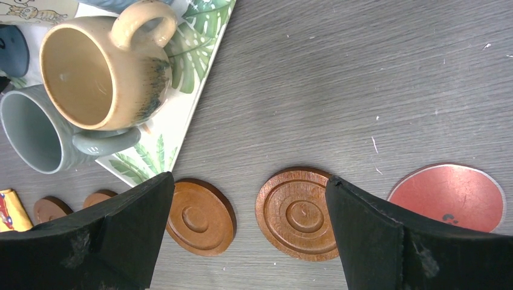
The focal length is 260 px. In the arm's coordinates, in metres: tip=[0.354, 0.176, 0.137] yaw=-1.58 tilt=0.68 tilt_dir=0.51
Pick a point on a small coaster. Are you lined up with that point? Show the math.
Small coaster: pixel (449, 193)
Spot straight below the gripper: (296, 132)
Gap right in the picture ≈ 0.137 m
Gap up in the picture ≈ -0.043 m
Picture right, in the arm's axes = (cos(yaw), sin(yaw)) = (cos(-1.58), sin(-1.58)) = (-0.009, -1.000)
Picture up, in the arm's axes = (-sin(yaw), cos(yaw)) = (1.000, -0.009)
Move = gap right · picture right + gap up · picture up = 0.137 · (-0.009, -1.000) + (-0.043) · (1.000, -0.009) = (-0.044, -0.137) m
New position = tip + move = (0.354, 0.176) + (-0.044, -0.137) = (0.310, 0.039) m
Length of the move = √((-0.044)² + (-0.137)²) = 0.144 m
Lined up (within 0.02 m)? 0.144 ≥ 0.02, so no
